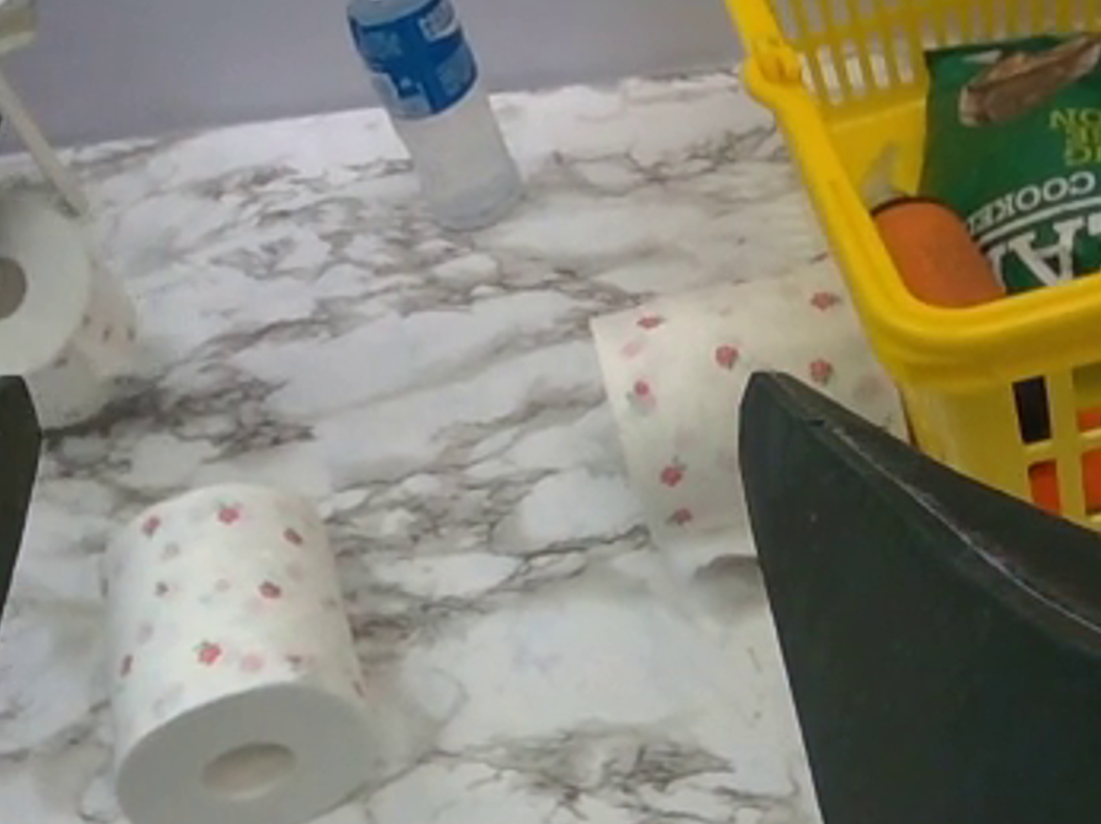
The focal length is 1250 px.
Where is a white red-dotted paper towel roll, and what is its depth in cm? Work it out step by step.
Position in the image: (246, 736)
Edge pixels: (114, 690), (349, 637)
Apparent size = √((349 − 114)² + (690 − 637)²) = 241 px
True size ≈ 9.9 cm
Distance from the camera = focal length × true size / apparent size = 1250 × 9.9 / 241 = 51.3 cm
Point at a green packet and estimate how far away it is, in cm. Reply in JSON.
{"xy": [1045, 147], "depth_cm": 58.5}
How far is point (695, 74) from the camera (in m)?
0.870
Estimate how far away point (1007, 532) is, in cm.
9.3
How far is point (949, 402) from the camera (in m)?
0.346
